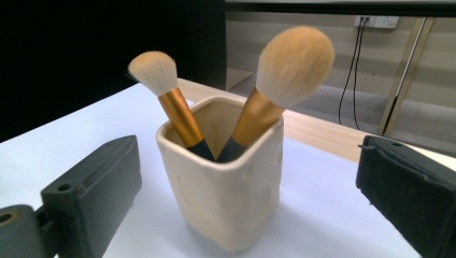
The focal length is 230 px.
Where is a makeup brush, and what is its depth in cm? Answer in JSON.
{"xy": [297, 56], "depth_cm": 14.2}
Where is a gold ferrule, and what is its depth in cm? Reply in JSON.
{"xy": [173, 102], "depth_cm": 17.4}
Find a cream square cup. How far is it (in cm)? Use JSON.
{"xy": [227, 192], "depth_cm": 15.6}
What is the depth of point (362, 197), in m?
0.24
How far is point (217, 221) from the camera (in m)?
0.18
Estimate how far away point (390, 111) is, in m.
1.23
